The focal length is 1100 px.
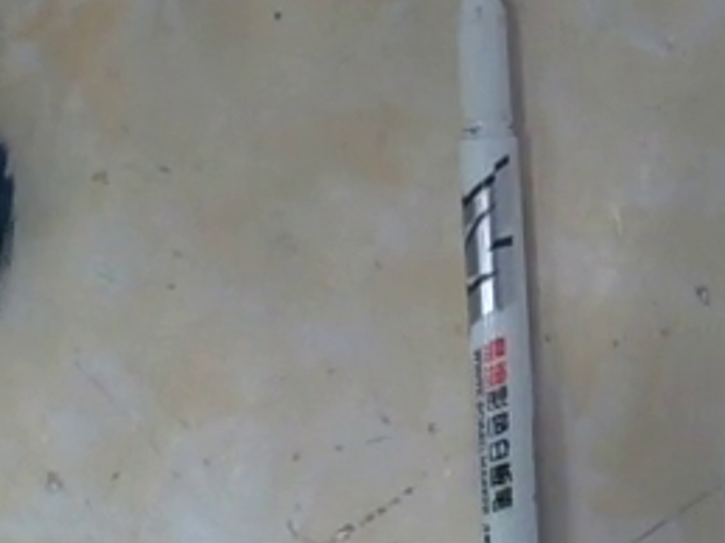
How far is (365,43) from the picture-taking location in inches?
7.88

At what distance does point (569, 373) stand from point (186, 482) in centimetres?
8.2

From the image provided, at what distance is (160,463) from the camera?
22.2 cm

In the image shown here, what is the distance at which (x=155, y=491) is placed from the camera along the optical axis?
223 mm

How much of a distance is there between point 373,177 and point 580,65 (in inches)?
1.62

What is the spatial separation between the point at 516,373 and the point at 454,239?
26mm

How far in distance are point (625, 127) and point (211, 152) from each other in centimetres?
7.8

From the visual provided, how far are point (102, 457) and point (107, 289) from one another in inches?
1.36

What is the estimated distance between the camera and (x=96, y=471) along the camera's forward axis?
8.98 inches

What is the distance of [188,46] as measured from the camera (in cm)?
21.4

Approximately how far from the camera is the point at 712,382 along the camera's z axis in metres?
0.179

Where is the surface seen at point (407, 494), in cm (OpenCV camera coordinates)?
(0.8, 4.1, 20.2)

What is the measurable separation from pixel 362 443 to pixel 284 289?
0.032 metres

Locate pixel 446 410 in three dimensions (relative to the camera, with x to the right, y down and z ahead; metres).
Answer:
(0.015, 0.025, 0.198)

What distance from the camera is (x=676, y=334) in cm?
18.1

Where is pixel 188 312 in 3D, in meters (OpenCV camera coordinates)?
(-0.033, 0.008, 0.217)

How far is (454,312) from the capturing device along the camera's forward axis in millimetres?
197

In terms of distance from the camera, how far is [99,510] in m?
0.229

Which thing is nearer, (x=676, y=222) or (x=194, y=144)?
(x=676, y=222)
